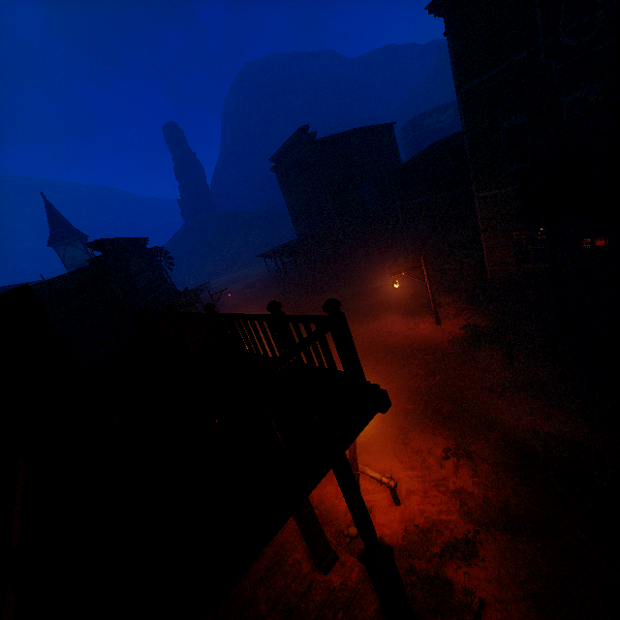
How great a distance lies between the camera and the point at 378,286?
23.1 metres

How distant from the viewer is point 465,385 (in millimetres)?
10188

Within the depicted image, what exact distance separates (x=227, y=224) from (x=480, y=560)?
77206 mm

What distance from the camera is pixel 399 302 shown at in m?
18.7

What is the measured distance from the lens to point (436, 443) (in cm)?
846

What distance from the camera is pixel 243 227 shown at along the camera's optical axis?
69812 millimetres

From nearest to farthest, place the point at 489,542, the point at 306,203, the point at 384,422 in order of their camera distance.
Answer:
the point at 489,542 → the point at 384,422 → the point at 306,203

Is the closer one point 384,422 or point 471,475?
point 471,475

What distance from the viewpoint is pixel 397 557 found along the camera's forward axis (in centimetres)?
617

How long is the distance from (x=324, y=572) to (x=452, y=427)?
17.0ft

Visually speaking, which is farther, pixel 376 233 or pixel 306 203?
pixel 306 203

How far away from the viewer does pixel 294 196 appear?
31.7 meters

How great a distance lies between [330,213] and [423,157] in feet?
31.3

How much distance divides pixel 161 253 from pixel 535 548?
31664mm

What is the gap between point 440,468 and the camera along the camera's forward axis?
7.74 meters

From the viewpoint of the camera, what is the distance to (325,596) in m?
5.17

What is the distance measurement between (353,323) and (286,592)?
45.0 ft

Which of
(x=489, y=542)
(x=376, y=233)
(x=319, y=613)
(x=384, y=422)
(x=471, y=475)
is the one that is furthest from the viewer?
(x=376, y=233)

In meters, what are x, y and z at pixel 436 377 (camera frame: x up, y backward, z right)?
(-2.40, -11.05, 4.51)

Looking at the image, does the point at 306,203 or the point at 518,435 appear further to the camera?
the point at 306,203

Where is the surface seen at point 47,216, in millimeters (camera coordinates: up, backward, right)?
(12044, -39938, -33760)

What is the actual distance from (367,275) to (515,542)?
73.0 ft

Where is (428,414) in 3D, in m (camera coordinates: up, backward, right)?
(-3.21, -9.55, 3.65)
